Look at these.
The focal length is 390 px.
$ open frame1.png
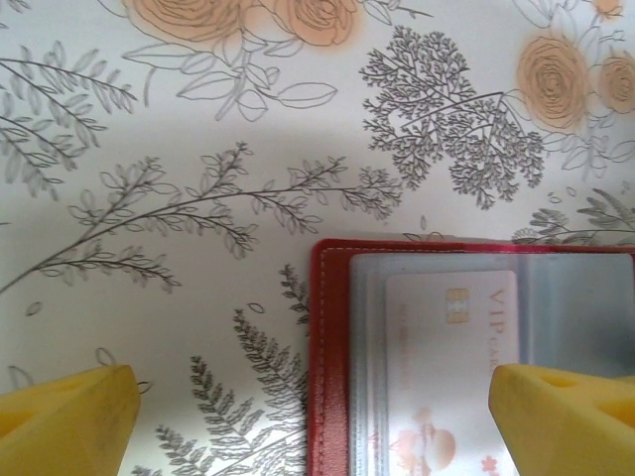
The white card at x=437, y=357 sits 5.3 cm from the gripper's fingertips.
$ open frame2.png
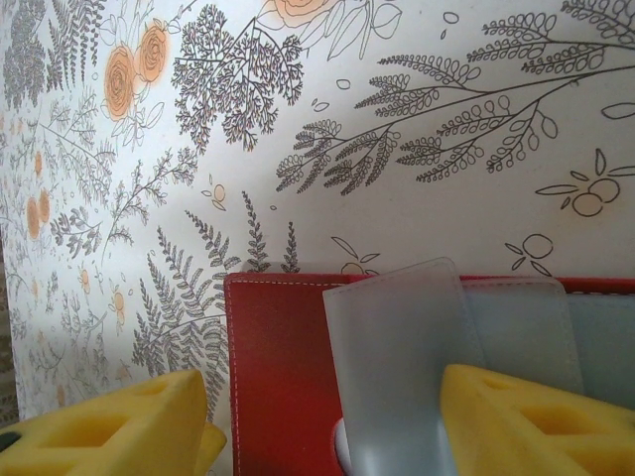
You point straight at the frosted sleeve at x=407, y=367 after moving 2.1 cm right and 0.1 cm up.
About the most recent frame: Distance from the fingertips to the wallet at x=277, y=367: 4.5 cm.
